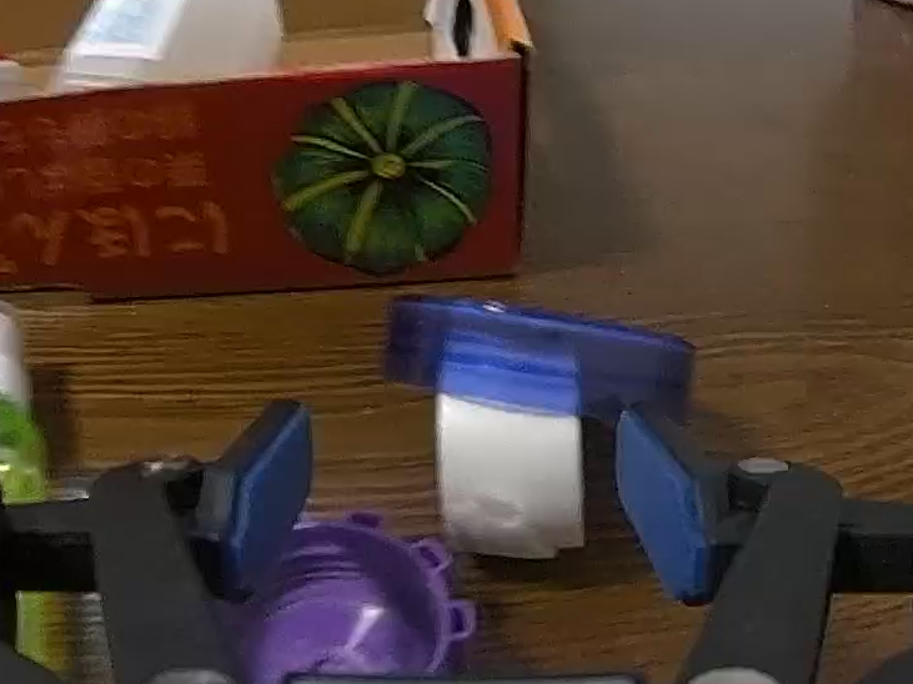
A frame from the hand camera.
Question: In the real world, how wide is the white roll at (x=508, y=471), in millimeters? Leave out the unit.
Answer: 26

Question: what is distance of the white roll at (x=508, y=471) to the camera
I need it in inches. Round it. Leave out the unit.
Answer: 6

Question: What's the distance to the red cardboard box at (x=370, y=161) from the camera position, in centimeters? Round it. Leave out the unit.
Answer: 25

